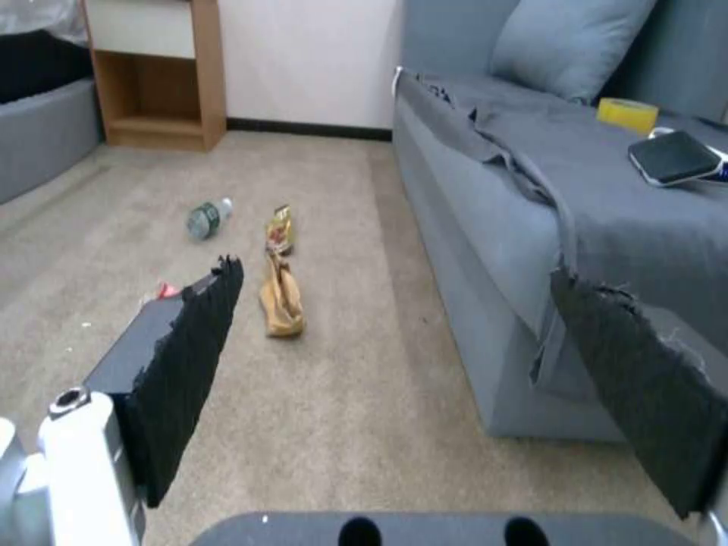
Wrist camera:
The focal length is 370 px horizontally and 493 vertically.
Q: Report the depth value at the surface at [500, 306]. Answer in cm. No need to be exact.
A: 56 cm
Q: Tell me the distance from the camera to the surface at [637, 241]. Answer in cm. No need to be exact.
A: 42 cm
Q: Find the depth of the surface at [449, 341]. Answer in cm. No need to be exact.
A: 78 cm
